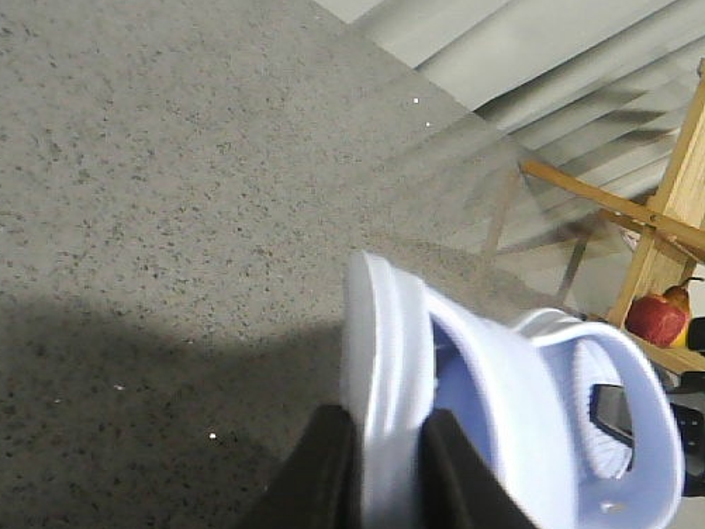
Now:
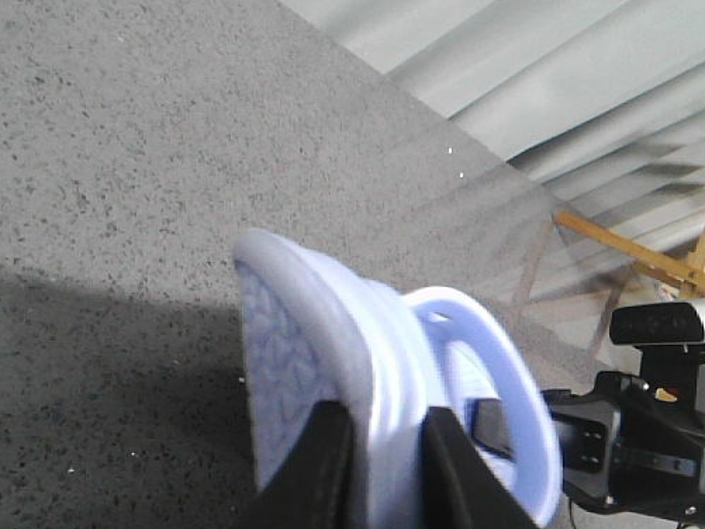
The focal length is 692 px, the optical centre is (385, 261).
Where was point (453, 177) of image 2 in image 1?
[420, 127]
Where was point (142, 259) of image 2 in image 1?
[116, 205]
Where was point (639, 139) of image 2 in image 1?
[603, 86]
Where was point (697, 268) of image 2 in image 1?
[657, 211]
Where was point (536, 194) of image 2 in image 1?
[504, 144]
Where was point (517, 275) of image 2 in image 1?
[484, 221]
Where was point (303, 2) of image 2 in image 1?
out of view
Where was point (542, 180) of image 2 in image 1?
[509, 130]
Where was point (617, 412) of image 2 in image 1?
moved
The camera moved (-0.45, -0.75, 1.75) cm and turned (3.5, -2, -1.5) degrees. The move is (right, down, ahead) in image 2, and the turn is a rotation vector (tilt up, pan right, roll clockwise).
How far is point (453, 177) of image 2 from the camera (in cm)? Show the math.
Match in image 1: (420, 127)
Lens distortion: small
Without the rotation = (420, 127) rotated by (-3.5, 2, 1.5) degrees = (447, 171)
Parallax in x = 447 - 453 = -6 px, too small to triangulate
Depth by eye: about 67.7 cm
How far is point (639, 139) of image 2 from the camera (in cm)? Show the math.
Match in image 1: (603, 86)
Lens distortion: small
Without the rotation = (603, 86) rotated by (-3.5, 2, 1.5) degrees = (631, 135)
Parallax in x = 631 - 639 = -8 px, too small to triangulate
Depth by eye: about 92.9 cm
